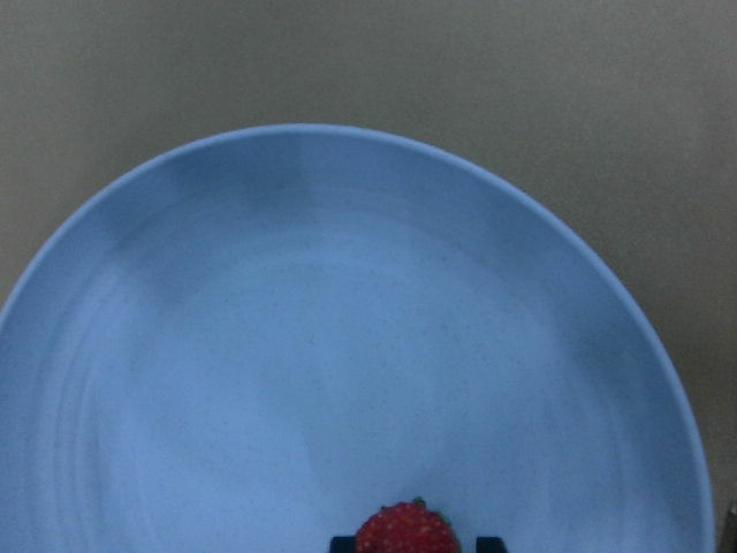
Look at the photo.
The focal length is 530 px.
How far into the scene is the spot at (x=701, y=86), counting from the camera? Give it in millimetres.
Approximately 158 mm
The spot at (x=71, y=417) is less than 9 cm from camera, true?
No
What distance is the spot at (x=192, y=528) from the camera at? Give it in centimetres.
Approximately 18.8 cm
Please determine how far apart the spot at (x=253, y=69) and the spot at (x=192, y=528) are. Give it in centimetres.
Approximately 16.3 cm
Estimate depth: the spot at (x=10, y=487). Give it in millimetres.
Approximately 183 mm
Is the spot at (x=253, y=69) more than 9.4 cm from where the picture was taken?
Yes
